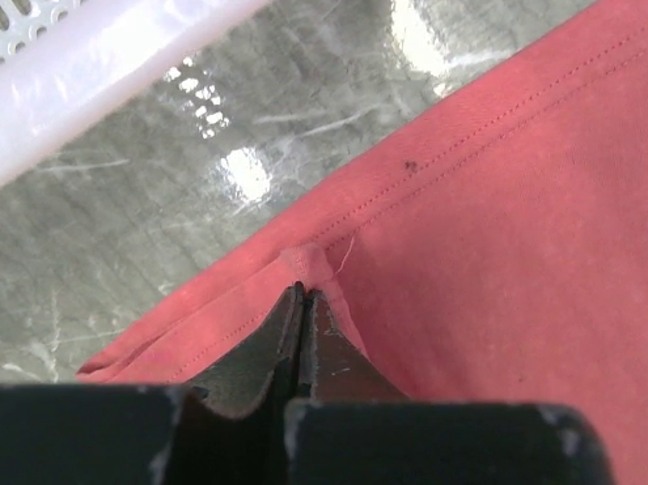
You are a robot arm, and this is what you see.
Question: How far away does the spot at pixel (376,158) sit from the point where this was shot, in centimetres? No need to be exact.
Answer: 17 centimetres

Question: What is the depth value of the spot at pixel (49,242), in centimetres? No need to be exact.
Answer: 19 centimetres

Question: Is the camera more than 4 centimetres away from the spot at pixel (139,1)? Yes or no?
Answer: yes

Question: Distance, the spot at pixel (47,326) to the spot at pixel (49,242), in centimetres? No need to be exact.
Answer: 4 centimetres

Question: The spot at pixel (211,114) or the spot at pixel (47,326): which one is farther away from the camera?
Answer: the spot at pixel (47,326)

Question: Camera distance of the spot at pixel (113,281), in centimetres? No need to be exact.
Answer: 20 centimetres

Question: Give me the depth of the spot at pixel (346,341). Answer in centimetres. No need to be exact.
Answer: 10 centimetres

